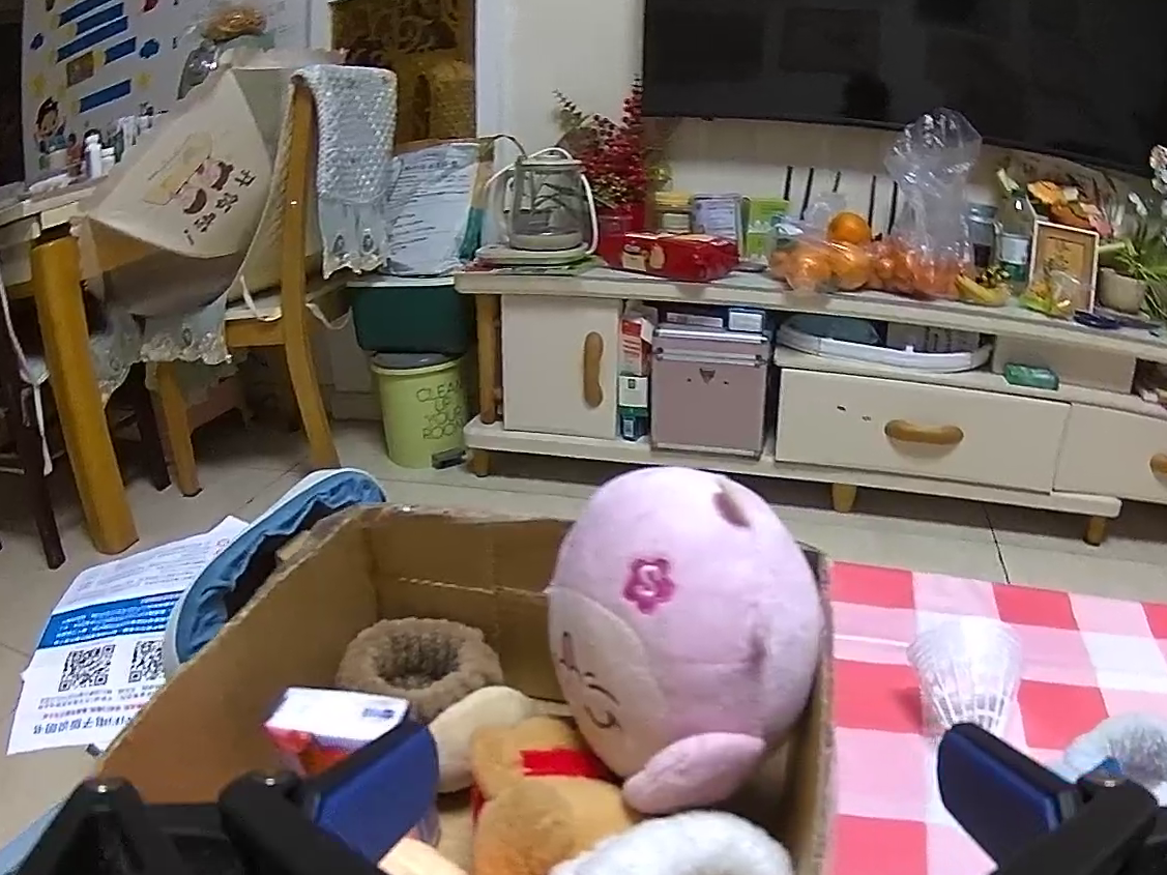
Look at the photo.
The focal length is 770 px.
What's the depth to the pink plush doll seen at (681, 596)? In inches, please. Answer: about 8.1 in
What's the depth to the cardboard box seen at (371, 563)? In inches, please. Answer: about 12.5 in
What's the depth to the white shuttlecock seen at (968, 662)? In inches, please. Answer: about 12.8 in
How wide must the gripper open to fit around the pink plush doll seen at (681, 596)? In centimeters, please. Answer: about 8.5 cm
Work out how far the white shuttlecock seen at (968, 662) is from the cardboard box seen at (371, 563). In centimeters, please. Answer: about 26.7 cm
